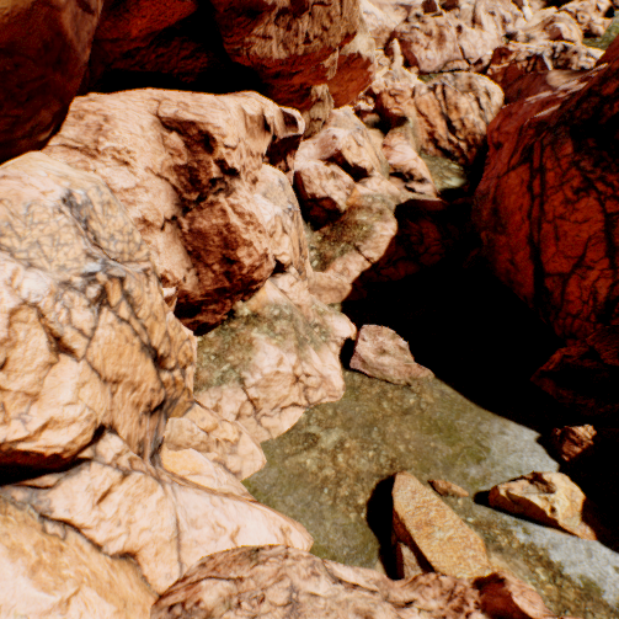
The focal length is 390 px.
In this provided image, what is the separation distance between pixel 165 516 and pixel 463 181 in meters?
34.6

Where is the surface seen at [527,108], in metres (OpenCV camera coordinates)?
(11.55, -10.70, 21.36)

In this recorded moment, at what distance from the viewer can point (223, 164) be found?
1297 centimetres

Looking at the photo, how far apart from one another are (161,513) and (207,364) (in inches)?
262

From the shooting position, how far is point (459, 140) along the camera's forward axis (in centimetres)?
3721

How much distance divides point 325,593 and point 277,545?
127 centimetres

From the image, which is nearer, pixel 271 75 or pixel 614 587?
pixel 614 587

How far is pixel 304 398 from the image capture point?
614 inches

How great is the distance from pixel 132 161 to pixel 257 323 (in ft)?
24.1

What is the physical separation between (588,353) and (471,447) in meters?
5.51

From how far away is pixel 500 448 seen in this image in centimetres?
1335

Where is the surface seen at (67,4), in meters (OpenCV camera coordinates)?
(-4.45, -5.58, 6.96)

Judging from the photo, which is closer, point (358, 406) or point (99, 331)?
point (99, 331)

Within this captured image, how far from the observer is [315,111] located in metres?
27.9

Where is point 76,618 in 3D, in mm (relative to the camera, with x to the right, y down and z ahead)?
(-3604, 4769, 5993)

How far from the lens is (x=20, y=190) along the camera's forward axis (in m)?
7.38

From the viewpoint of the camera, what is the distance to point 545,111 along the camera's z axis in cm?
1957

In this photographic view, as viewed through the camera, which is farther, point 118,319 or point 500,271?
point 500,271

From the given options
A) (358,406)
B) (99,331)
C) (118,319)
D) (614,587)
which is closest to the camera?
(99,331)

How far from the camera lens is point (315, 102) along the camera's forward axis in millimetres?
27703

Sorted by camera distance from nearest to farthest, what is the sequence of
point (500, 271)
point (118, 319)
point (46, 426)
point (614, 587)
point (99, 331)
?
point (46, 426) < point (99, 331) < point (118, 319) < point (614, 587) < point (500, 271)

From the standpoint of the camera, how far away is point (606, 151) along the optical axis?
16045mm

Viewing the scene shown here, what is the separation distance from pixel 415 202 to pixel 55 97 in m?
24.3
